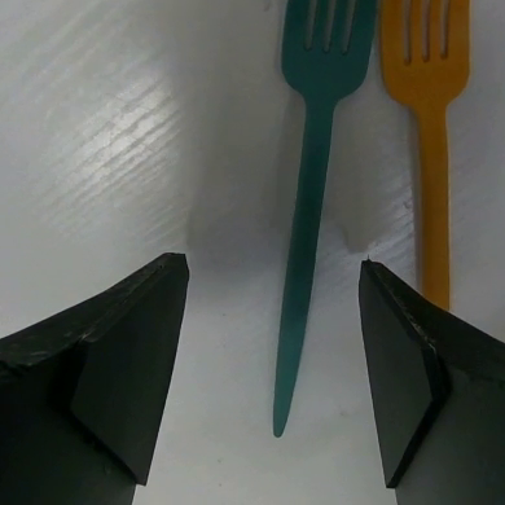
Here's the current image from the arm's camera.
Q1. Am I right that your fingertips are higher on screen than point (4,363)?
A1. Yes.

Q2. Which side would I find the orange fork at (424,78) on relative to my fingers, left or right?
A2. Looks like right.

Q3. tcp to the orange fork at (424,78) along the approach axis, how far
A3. Looks like 1.2 inches.

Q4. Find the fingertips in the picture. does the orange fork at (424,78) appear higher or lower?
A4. In the picture, the orange fork at (424,78) appears higher than the fingertips.

